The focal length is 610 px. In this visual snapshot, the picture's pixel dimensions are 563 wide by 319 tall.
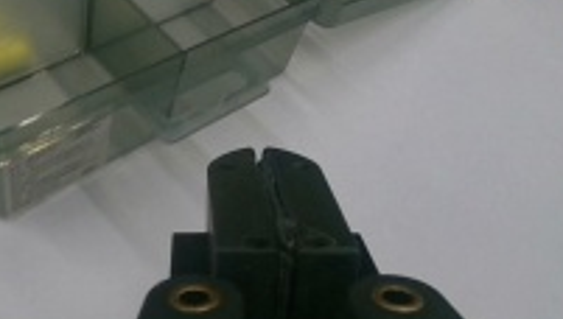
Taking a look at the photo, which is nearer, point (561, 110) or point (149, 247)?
point (149, 247)

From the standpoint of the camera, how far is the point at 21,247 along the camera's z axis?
0.548ft

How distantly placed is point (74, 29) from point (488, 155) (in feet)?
0.543

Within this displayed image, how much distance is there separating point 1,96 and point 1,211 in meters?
0.048

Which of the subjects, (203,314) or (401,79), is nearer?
(203,314)

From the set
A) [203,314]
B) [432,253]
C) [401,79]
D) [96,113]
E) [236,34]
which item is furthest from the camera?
[401,79]

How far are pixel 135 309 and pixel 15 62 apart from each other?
93 millimetres

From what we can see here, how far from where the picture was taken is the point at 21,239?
0.553ft

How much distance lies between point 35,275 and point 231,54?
3.48 inches

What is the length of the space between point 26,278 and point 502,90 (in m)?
0.213

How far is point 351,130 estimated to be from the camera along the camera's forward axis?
9.30 inches

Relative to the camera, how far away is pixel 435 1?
307mm

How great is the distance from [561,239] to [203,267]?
18.6cm

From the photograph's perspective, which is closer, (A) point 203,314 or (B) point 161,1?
(A) point 203,314

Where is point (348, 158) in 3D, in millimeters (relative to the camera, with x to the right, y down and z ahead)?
(24, 0, 227)

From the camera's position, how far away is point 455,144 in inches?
9.80

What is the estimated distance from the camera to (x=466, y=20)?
304 millimetres

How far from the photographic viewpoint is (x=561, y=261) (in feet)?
0.750

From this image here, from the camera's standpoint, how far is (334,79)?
251 mm

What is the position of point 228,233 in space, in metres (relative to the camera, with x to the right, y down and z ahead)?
(-0.007, 0.010, 0.083)

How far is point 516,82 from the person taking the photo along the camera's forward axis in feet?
0.936

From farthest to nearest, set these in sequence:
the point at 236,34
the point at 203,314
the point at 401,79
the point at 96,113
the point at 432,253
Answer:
the point at 401,79 > the point at 432,253 > the point at 236,34 > the point at 96,113 > the point at 203,314

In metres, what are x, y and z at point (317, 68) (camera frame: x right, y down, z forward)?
(0.014, -0.037, 0.252)
